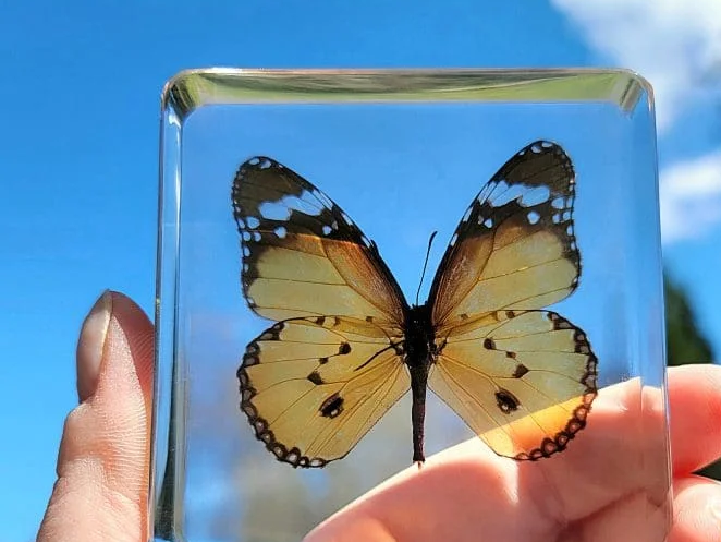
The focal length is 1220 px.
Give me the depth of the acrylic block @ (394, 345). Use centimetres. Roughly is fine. Somewhere near 18 centimetres.
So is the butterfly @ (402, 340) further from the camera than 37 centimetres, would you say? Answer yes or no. No.
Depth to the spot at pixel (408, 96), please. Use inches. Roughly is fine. Around 7 inches.
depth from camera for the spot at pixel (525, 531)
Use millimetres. Looks like 183 millimetres.
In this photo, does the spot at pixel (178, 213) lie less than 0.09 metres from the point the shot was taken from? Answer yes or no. No.
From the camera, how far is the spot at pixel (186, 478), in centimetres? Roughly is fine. It's 18 centimetres away.
